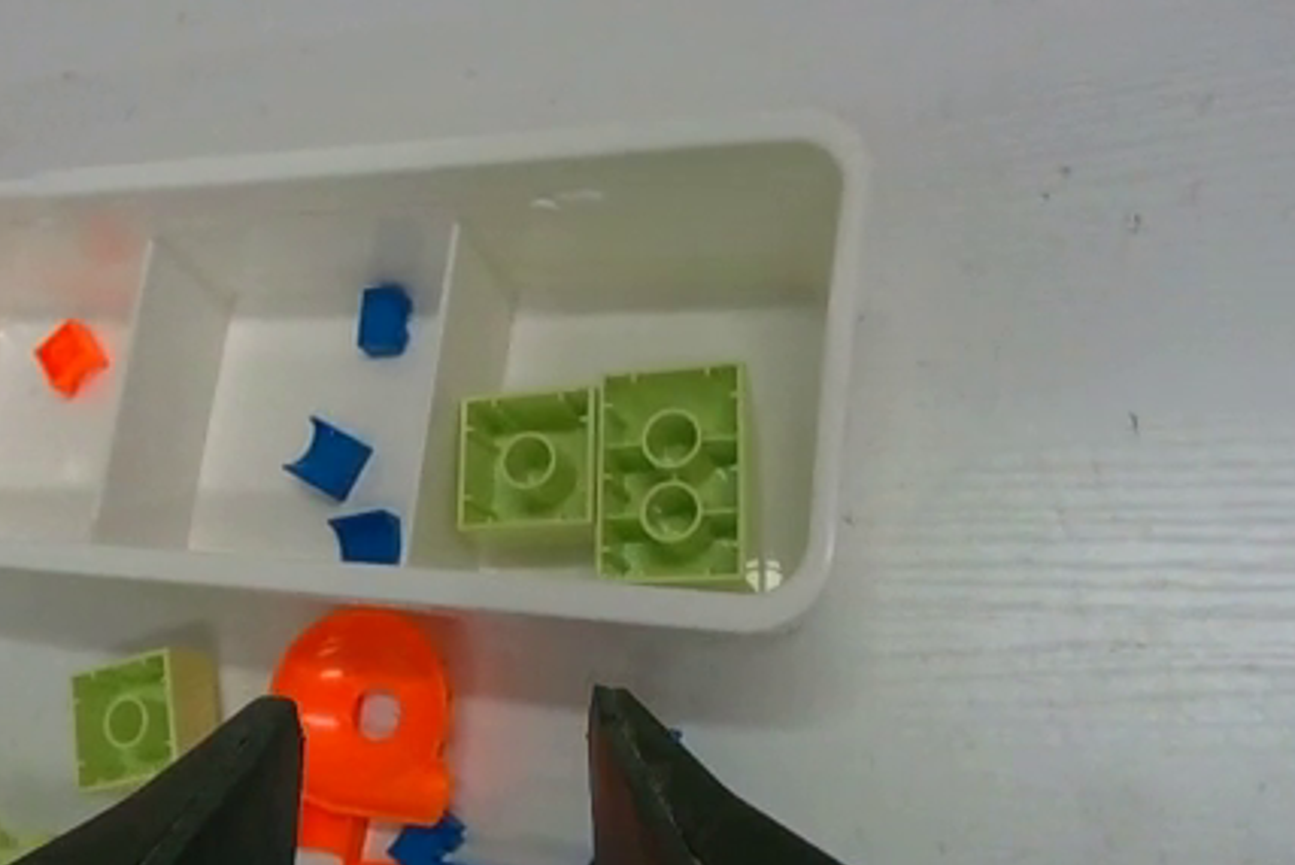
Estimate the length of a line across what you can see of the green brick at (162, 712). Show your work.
Real size ≈ 3.7 cm
Endpoints: (72, 733), (217, 700)
Size in the image = sqrt((217 - 72)^2 + (733 - 700)^2) = 149 px
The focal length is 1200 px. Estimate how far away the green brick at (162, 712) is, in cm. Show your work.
Distance from the camera = focal length * real size / size in the image = 1200 * 3.7 / 149 = 29.8 cm
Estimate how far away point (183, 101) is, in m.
0.366
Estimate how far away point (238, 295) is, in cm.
32.9
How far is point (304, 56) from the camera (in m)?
0.351
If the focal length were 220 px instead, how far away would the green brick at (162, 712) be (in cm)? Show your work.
Distance from the camera = focal length * real size / size in the image = 220 * 3.7 / 149 = 5.5 cm
